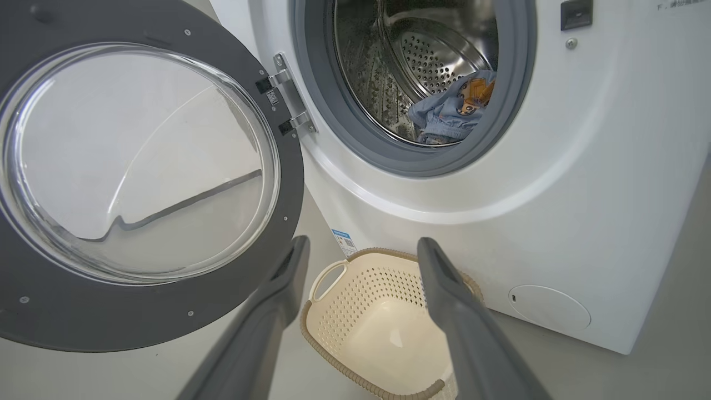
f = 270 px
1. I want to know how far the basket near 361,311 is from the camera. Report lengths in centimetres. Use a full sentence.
Relative to the camera, the basket near 361,311 sits at a depth of 59.3 centimetres.
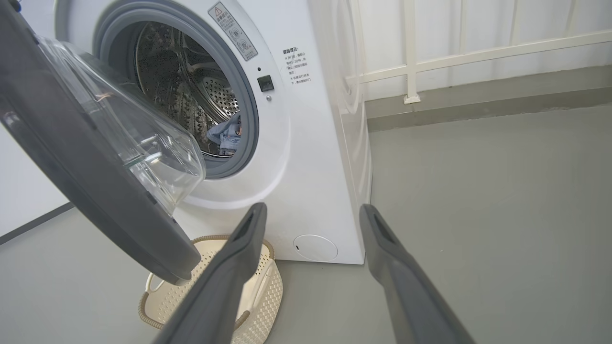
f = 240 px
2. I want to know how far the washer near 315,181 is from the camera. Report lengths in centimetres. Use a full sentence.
Relative to the camera, the washer near 315,181 sits at a depth of 42.2 centimetres.
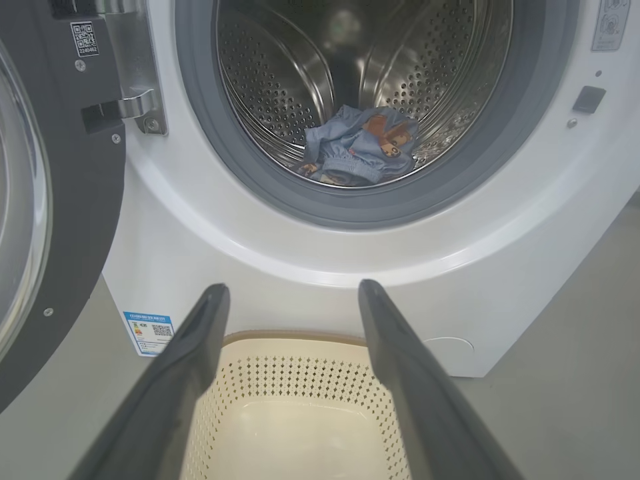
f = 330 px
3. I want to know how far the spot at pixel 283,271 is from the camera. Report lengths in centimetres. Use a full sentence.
Relative to the camera, the spot at pixel 283,271 sits at a depth of 35.9 centimetres.
